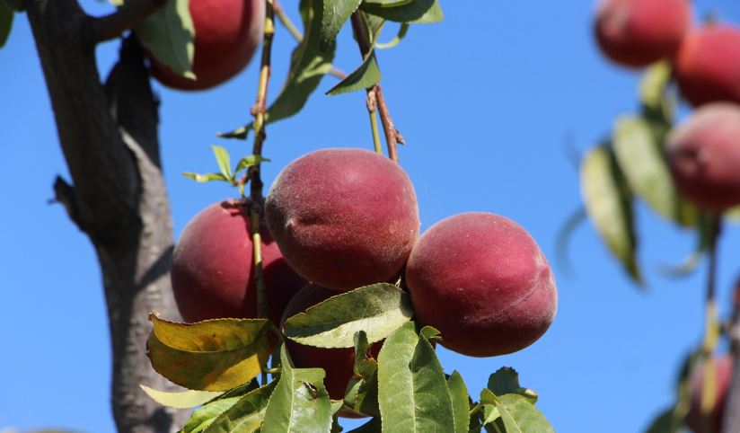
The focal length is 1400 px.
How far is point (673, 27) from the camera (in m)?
0.525
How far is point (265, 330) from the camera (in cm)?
63.3
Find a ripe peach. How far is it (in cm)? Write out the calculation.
Location: (344, 217)
Opposite edges: (268, 196), (418, 235)
Apparent size = √((418 − 268)² + (235 − 196)²) = 155 px
Real size ≈ 7.0 cm
Depth = focal length × real size / apparent size = 1400 × 7.0 / 155 = 63.2 cm
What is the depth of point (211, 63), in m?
0.901
